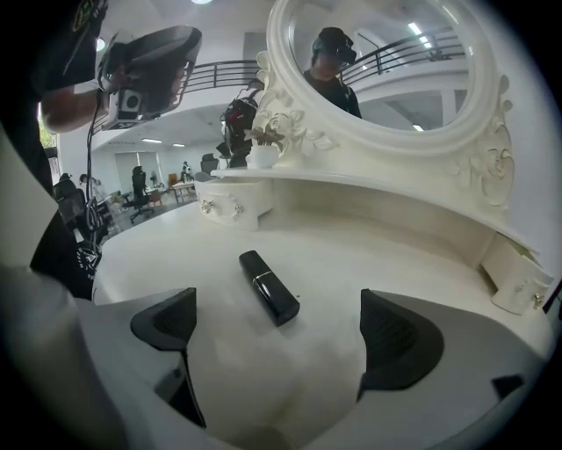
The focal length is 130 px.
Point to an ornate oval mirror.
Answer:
[386,62]

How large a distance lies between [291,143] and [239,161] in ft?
2.813

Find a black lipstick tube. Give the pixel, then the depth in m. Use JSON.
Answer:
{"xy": [270, 287], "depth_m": 0.109}

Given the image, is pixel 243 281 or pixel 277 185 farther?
pixel 277 185

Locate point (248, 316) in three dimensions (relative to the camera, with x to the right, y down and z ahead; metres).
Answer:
(-0.028, 0.082, 0.102)

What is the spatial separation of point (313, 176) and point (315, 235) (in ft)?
0.303

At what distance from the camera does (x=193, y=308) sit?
6.5 cm

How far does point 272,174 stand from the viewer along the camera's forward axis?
0.210 m

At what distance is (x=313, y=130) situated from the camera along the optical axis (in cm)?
25.8

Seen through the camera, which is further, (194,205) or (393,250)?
(194,205)

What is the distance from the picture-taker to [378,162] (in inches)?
8.25

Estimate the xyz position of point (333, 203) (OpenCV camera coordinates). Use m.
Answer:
(0.124, -0.048, 0.293)

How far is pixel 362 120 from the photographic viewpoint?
0.197m

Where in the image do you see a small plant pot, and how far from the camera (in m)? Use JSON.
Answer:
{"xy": [261, 155], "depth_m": 0.254}

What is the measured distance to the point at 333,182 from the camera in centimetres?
17.6

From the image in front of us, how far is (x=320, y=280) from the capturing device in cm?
13.4

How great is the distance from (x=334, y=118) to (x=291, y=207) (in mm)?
219

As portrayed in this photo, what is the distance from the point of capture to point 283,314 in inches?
3.64

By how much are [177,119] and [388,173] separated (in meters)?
4.356

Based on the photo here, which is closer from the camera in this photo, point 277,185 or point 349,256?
point 349,256
